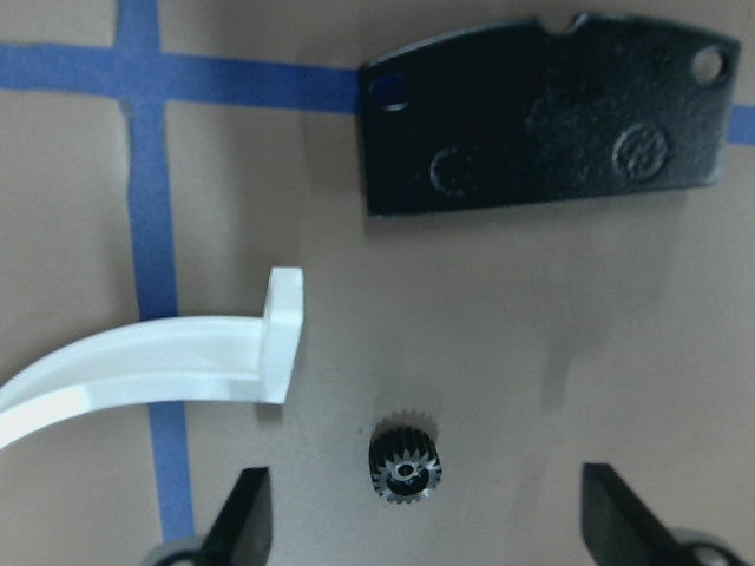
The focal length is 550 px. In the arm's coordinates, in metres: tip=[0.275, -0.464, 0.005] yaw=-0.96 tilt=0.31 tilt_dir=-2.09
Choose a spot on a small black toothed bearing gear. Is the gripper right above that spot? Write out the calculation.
Small black toothed bearing gear: pixel (405, 465)
Going straight down, the gripper lands at: (418, 463)
Gap right in the picture: about -0.004 m
Gap up in the picture: about -0.002 m
Picture right, in the arm's axes = (cos(yaw), sin(yaw)) = (cos(-0.96), sin(-0.96)) = (0.574, -0.819)
Picture up, in the arm's axes = (-sin(yaw), cos(yaw)) = (0.819, 0.574)
Move = gap right * picture right + gap up * picture up = -0.004 * (0.574, -0.819) + (-0.002) * (0.819, 0.574) = (-0.004, 0.002) m
Target = tip + move = (0.275, -0.464) + (-0.004, 0.002) = (0.271, -0.462) m
Distance to move = sqrt((-0.004)^2 + 0.002^2) = 0.004 m
Lined up (within 0.02 m)? 0.004 < 0.02, so yes
